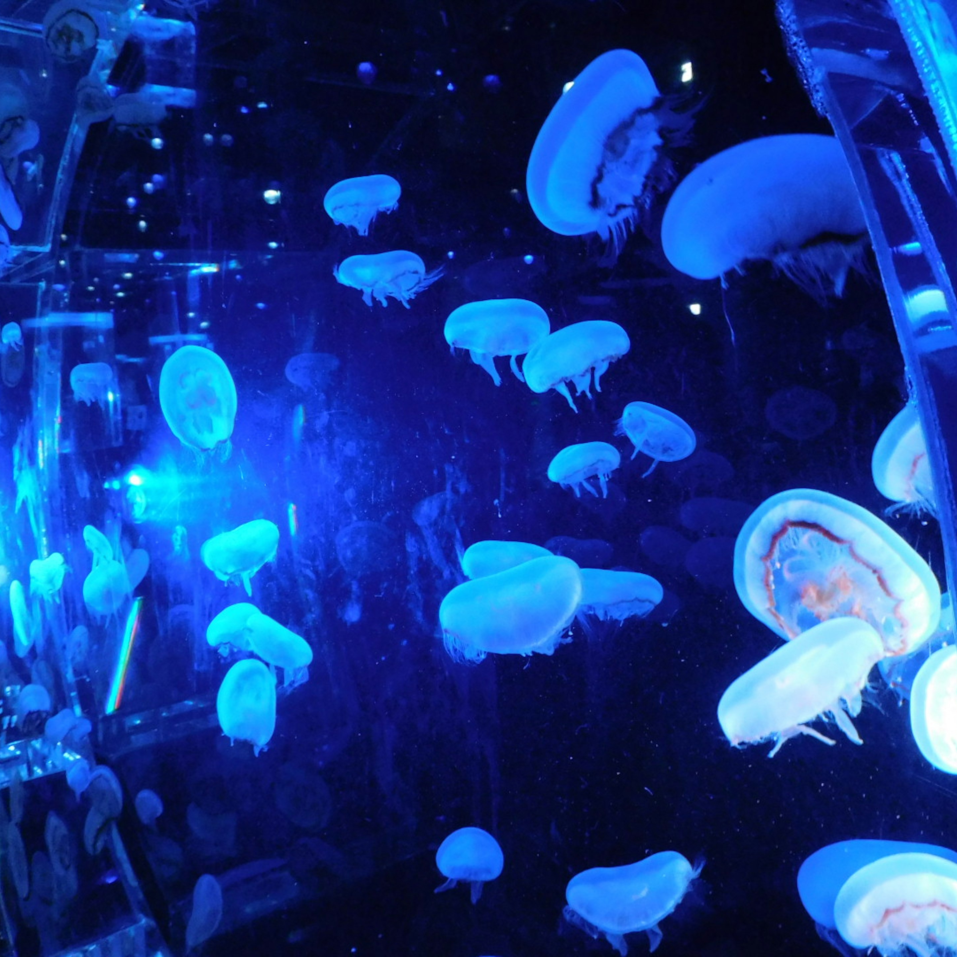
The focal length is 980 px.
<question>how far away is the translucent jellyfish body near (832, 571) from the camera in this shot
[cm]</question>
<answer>The estimated depth of the translucent jellyfish body near (832, 571) from the camera is 70.2 centimetres.</answer>
